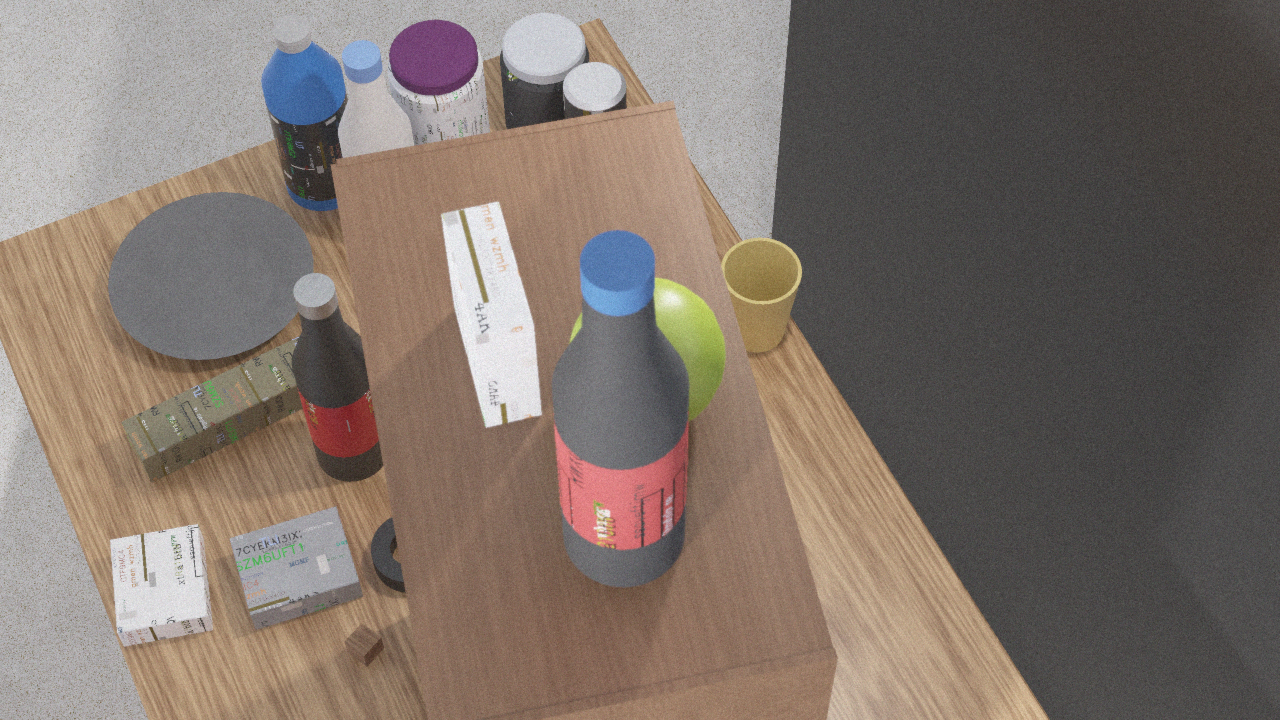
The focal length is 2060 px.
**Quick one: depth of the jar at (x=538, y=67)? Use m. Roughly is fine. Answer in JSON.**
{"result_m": 1.8}

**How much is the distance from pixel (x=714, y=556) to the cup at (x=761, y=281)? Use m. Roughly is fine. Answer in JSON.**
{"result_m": 0.7}

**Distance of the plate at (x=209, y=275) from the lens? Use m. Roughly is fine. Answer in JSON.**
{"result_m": 1.8}

